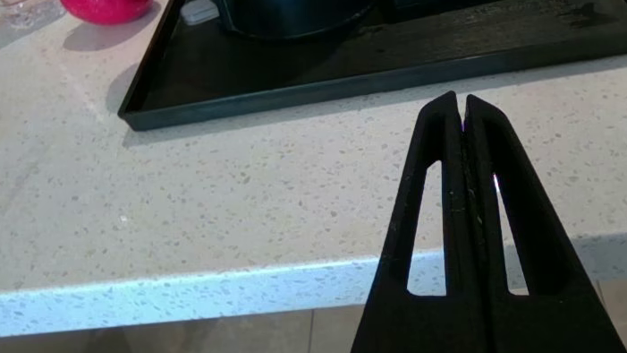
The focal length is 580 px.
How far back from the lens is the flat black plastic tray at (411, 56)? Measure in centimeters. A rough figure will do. That's 40 centimeters.
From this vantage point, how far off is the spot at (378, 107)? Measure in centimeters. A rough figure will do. The depth is 37 centimeters.
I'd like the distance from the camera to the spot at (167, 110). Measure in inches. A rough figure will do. It's 16 inches away.
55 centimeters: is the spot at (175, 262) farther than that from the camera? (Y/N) N.
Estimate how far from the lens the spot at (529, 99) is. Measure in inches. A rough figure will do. Roughly 13 inches.
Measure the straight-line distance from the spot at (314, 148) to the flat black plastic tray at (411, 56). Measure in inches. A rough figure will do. ~4 inches
